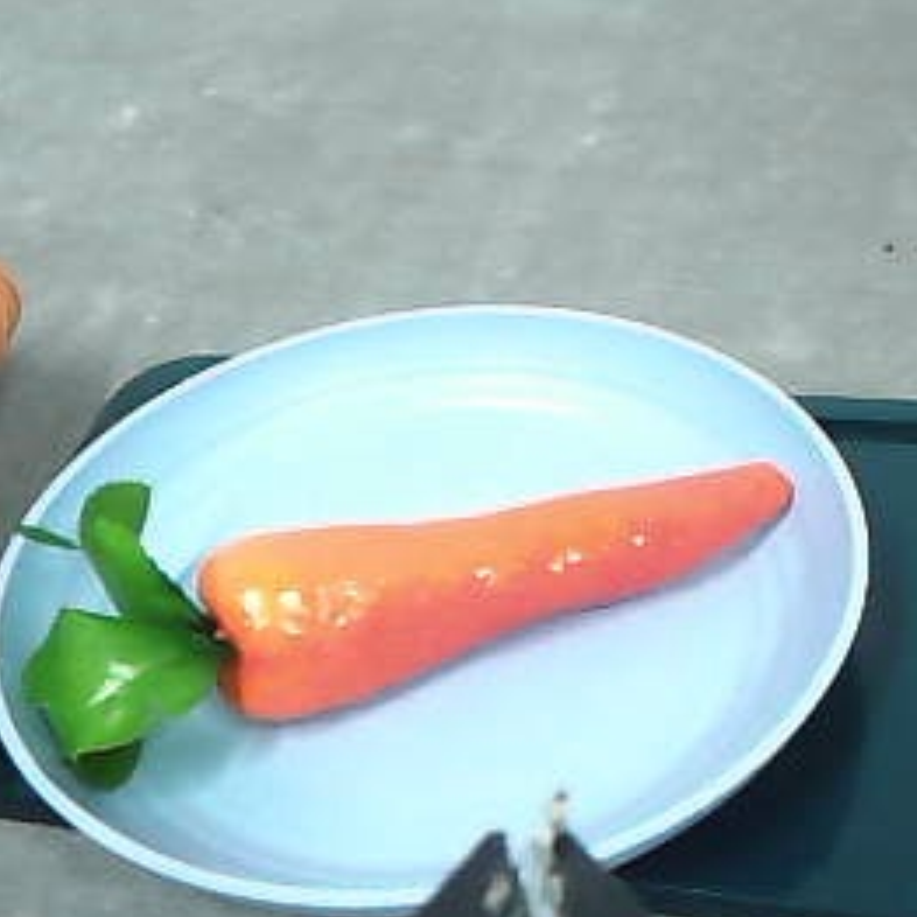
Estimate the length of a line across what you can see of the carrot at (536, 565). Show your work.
Actual size ≈ 13.6 cm
Edges: (226, 639), (791, 506)
Size in pixels = √((791 − 226)² + (639 − 506)²) = 580 px
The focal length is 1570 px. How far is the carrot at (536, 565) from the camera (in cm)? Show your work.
Depth = focal length × actual size ÷ size in pixels = 1570 × 13.6 ÷ 580 = 36.8 cm
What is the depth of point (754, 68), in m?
0.575
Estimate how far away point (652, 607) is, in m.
0.370
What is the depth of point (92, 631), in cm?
33.5
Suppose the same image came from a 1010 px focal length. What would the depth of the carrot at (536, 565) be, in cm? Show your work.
Depth = focal length × actual size ÷ size in pixels = 1010 × 13.6 ÷ 580 = 23.7 cm
